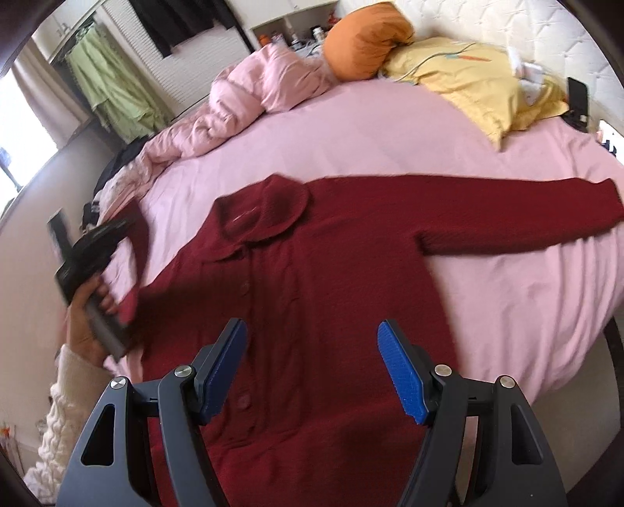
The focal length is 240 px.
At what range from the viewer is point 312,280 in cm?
32.1

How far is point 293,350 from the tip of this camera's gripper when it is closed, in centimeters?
16.9

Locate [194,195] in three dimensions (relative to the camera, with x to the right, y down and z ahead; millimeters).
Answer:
(-338, -192, 625)

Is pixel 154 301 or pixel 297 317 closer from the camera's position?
pixel 297 317

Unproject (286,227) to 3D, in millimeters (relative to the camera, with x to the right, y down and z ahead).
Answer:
(-39, -55, 387)

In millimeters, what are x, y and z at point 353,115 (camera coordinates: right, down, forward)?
(112, -373, 526)

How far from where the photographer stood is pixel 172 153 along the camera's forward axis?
841 millimetres

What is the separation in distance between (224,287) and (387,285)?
0.260m

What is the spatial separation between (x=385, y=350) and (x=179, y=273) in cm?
46.8

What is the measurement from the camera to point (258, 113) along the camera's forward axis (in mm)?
735

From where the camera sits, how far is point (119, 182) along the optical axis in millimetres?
797

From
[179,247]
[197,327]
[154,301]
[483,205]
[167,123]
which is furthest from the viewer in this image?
[167,123]

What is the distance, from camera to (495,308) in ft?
0.692

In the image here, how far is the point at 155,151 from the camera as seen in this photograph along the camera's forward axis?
81.6 cm

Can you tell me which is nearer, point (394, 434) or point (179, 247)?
point (394, 434)

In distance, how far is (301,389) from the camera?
249 millimetres

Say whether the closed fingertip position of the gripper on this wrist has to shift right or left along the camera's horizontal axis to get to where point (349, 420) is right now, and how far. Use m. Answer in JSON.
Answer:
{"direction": "right", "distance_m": 0.037}

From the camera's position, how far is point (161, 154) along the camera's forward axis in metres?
0.832

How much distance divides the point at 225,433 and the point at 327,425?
15.8 cm

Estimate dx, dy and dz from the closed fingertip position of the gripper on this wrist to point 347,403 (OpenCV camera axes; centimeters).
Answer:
(3.9, 11.6, 9.1)

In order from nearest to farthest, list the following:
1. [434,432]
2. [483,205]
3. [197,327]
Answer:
[434,432] < [483,205] < [197,327]

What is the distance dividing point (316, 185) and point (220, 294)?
0.250 meters

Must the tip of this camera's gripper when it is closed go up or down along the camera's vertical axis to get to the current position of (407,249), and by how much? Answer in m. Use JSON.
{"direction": "up", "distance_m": 0.051}

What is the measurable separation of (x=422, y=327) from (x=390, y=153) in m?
0.330

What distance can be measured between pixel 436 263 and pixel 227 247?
34.5 centimetres

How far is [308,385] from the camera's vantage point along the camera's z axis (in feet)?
0.816

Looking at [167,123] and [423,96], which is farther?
[167,123]
